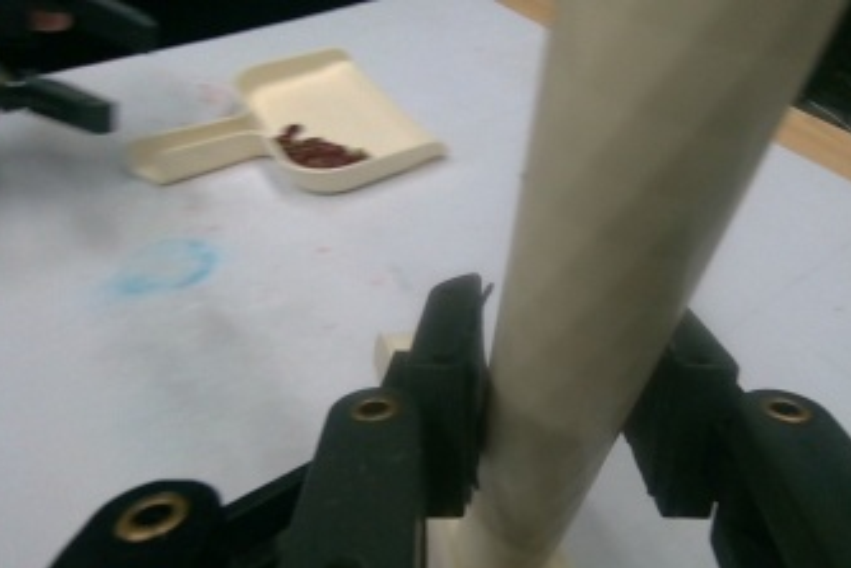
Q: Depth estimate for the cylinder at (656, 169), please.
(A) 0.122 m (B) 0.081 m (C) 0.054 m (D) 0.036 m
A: C
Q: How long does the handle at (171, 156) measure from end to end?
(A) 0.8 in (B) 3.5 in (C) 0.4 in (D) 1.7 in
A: B
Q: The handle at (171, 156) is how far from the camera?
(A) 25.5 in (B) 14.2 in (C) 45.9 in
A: B
